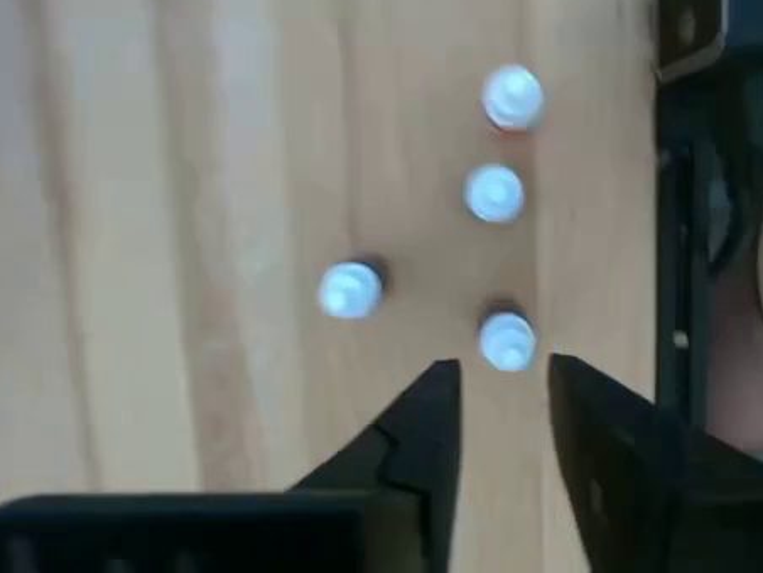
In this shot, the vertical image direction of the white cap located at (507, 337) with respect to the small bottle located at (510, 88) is down.
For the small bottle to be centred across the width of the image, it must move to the left.
